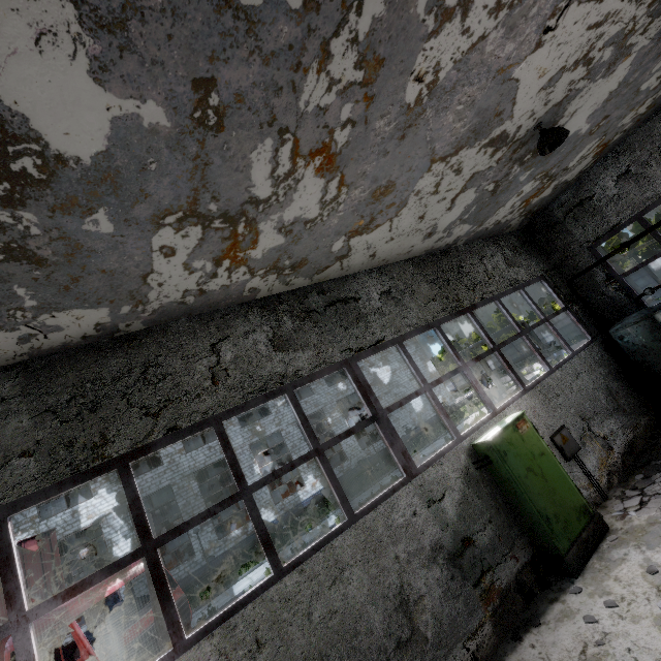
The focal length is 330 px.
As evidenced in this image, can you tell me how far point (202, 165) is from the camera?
11.3 ft

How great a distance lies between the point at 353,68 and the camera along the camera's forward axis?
3.34m

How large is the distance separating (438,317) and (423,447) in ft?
66.4

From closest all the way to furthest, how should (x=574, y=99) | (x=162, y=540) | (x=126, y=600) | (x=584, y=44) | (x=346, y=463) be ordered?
(x=162, y=540), (x=584, y=44), (x=574, y=99), (x=126, y=600), (x=346, y=463)

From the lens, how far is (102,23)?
2191 millimetres

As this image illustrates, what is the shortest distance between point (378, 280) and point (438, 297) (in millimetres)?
1683

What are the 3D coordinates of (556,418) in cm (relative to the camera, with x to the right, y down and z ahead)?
(532, 208, 779)

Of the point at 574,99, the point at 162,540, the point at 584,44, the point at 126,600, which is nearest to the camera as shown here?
the point at 162,540

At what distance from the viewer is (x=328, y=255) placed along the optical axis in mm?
6445

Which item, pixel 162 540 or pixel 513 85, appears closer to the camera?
pixel 162 540

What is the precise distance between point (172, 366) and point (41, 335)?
1695 millimetres

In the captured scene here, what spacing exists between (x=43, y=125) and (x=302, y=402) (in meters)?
29.4

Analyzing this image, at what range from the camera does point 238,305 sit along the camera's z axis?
6.31m

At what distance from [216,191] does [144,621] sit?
33.9 feet

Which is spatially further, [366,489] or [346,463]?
[346,463]

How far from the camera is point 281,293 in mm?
6777

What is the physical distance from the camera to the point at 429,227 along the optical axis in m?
7.64

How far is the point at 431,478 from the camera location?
19.7 ft

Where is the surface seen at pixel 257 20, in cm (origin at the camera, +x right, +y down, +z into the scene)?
(-57, -244, 259)

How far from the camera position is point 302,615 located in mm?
4434

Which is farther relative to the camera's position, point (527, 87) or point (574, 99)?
point (574, 99)

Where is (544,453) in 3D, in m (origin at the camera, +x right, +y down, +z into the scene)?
(4.26, 2.45, 6.57)

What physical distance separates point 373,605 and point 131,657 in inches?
262
